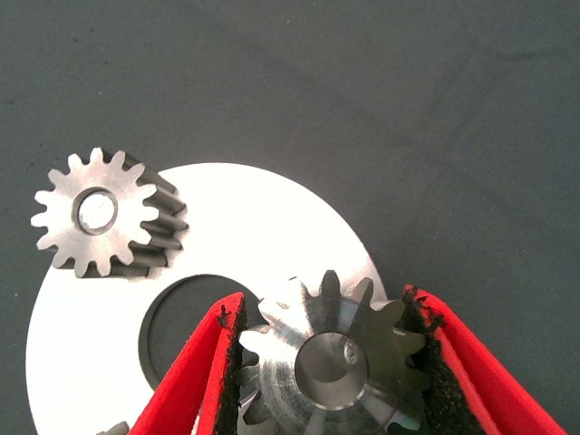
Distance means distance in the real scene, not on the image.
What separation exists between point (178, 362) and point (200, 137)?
0.105m

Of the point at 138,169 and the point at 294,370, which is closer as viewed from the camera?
the point at 294,370

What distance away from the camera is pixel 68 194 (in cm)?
11.5

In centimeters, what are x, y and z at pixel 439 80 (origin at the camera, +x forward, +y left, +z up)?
(15.4, -6.4, 5.9)

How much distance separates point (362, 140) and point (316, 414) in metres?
0.110

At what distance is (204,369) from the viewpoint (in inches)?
2.97

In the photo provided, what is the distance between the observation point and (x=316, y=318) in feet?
0.254

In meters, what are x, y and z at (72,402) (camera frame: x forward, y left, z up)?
(0.127, 0.082, -0.070)

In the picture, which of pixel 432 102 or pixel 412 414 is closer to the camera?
pixel 412 414

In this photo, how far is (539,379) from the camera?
130mm

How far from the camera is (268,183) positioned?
14.1 cm

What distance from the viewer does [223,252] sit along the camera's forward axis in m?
0.136

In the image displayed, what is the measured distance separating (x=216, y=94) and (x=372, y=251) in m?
0.096

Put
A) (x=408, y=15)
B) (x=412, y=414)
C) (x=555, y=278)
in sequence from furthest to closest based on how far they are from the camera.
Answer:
(x=408, y=15) > (x=555, y=278) > (x=412, y=414)

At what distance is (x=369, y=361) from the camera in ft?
0.244

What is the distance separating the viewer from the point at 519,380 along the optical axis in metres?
0.130

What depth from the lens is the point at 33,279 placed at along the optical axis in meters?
0.142

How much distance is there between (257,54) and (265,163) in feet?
0.176

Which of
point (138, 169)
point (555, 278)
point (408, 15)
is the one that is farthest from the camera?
point (408, 15)

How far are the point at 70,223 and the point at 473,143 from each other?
158mm

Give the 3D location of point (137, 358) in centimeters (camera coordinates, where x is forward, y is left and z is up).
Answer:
(12.9, 5.9, -5.5)

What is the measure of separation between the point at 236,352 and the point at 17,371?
0.374 ft

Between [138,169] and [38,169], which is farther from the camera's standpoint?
[38,169]
